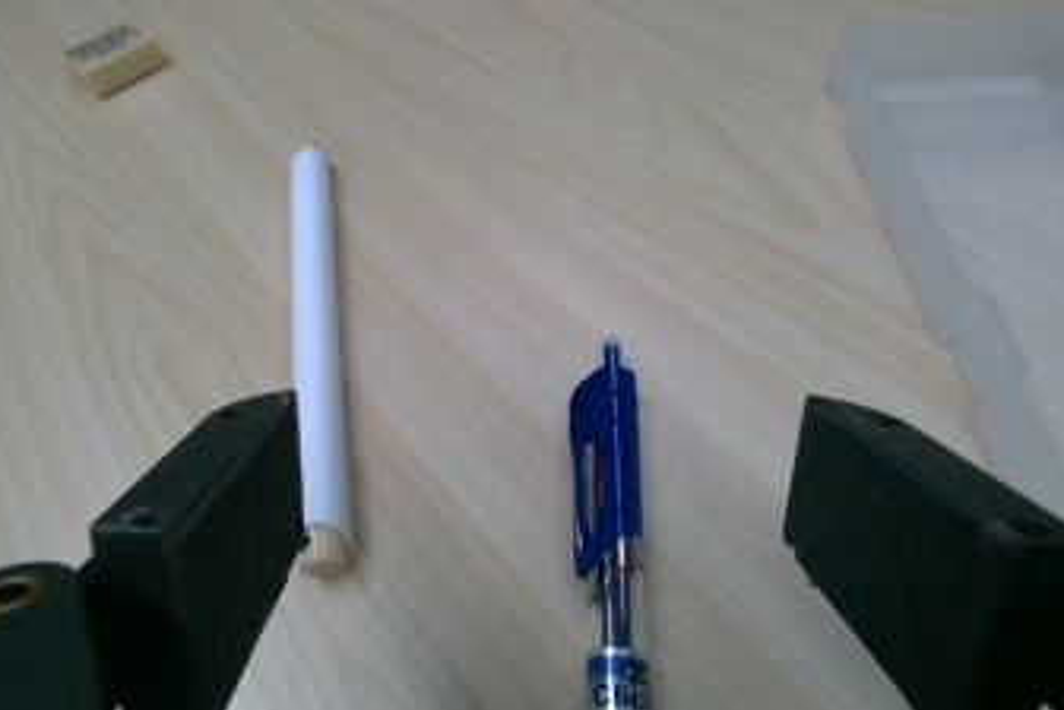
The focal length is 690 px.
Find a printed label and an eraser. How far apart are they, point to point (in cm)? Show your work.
Printed label: pixel (615, 670), depth ≈ 12.9 cm
Eraser: pixel (115, 55), depth ≈ 27.2 cm
Difference in the image plane ≈ 25.0 cm
Depth difference = 27.2 - 12.9 = 14.3 cm
Distance = √(difference in the image plane² + depth difference²) = √(25.0² + 14.3²) = 28.8 cm
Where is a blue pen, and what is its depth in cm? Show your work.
Position in the image: (606, 461)
Edges: (574, 553), (638, 551)
Apparent span = √((638 - 574)² + (553 - 551)²) = 64 px
Real span ≈ 1.3 cm
Depth = focal length × real span / apparent span = 690 × 1.3 / 64 = 14.0 cm
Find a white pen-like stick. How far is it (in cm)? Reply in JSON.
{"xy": [318, 359], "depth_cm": 17.8}
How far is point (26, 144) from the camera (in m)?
0.262
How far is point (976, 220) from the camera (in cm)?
19.6
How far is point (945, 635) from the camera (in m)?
0.070
